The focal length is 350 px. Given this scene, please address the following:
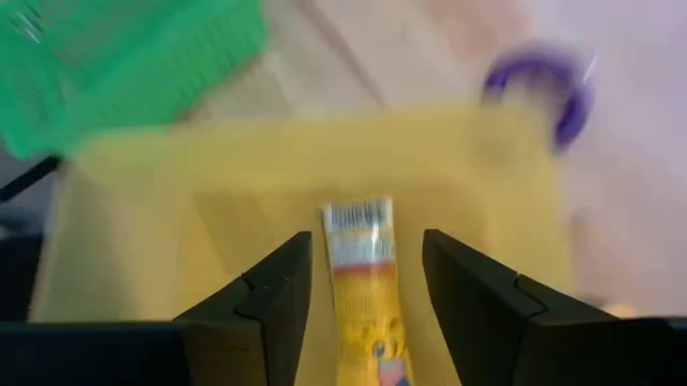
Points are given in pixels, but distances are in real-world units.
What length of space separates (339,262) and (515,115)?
0.11 meters

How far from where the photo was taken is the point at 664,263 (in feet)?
0.47

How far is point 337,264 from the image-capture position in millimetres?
138

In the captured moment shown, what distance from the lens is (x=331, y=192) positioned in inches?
7.21

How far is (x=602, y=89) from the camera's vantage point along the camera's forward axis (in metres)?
0.17

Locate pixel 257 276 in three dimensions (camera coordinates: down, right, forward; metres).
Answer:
(0.018, -0.018, 0.074)

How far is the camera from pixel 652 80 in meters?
0.16

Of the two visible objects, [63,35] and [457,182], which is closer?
[457,182]

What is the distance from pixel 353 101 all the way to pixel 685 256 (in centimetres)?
16.4

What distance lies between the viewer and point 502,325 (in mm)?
66

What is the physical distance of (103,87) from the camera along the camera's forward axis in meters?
0.17

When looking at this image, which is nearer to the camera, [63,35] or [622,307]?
[622,307]

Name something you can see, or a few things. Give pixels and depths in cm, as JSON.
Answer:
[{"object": "yellow packet", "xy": [363, 284], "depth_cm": 13.4}]

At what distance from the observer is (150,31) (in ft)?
0.81

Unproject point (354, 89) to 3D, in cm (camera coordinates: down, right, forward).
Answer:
(-5.8, 0.8, 19.7)

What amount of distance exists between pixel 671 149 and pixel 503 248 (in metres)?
0.09

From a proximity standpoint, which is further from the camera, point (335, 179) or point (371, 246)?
point (335, 179)

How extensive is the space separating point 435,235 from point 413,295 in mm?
68
